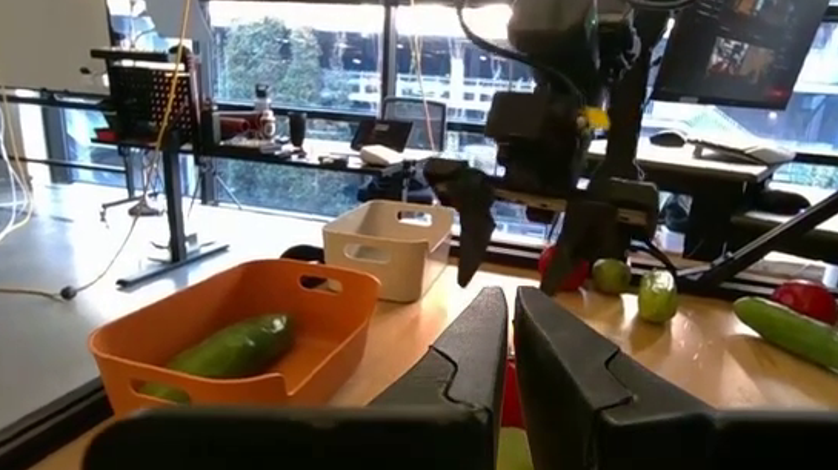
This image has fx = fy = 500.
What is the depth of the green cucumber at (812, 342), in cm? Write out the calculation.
Physical size ≈ 4.3 cm
Opposite edges: (805, 359), (821, 322)
Size in the image = √((821 - 805)² + (359 - 322)²) = 40 px
Distance from the camera = focal length × physical size / size in the image = 500 × 4.3 / 40 = 53.8 cm
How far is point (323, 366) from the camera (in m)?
0.372
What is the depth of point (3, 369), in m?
1.919
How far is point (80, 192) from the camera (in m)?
3.897
